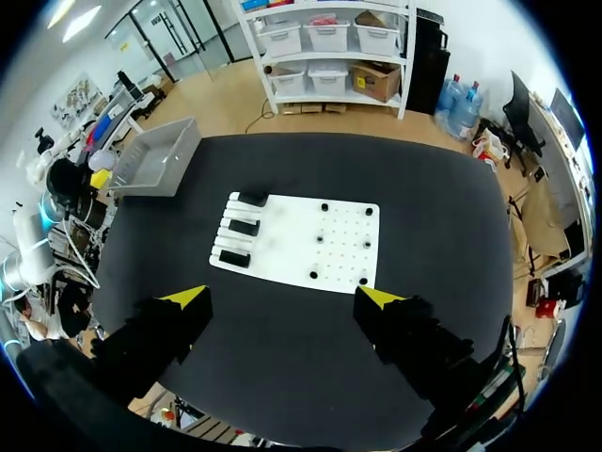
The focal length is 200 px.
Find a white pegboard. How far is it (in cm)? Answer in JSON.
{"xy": [304, 242], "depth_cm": 33.4}
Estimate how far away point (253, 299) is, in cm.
31.7
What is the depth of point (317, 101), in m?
1.490
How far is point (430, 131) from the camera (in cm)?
127.5
